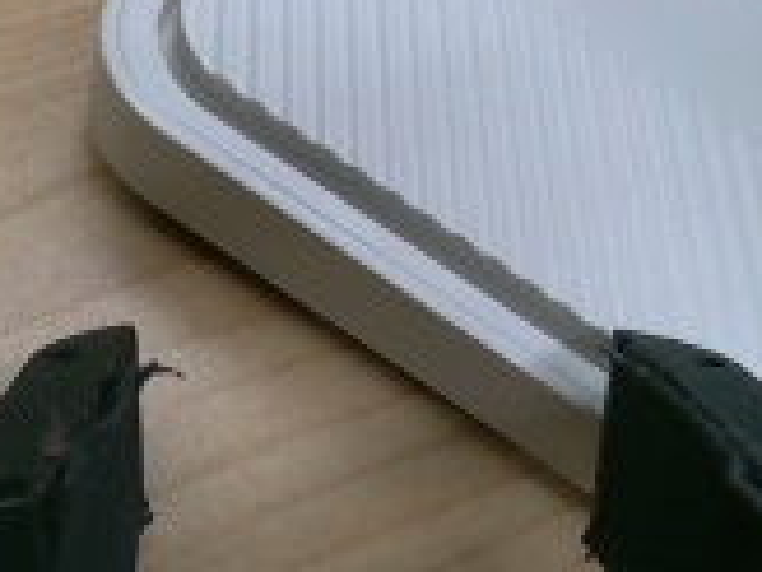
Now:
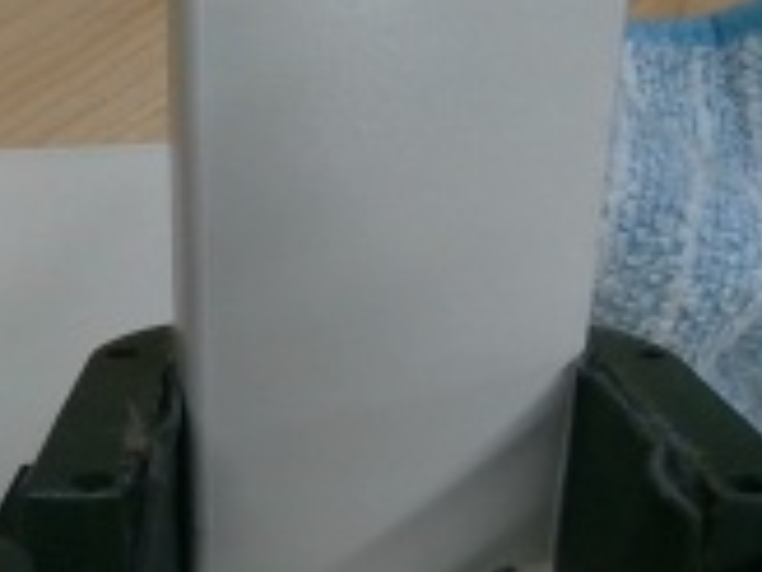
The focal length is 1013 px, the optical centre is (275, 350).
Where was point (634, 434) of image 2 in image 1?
on the gripper
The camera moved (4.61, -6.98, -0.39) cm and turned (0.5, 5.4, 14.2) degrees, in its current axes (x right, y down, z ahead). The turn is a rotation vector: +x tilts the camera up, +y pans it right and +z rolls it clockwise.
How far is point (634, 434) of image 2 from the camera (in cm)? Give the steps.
Same point in image 1: it moves with the camera, so can't triangulate
Estimated depth ≈ 8.2 cm
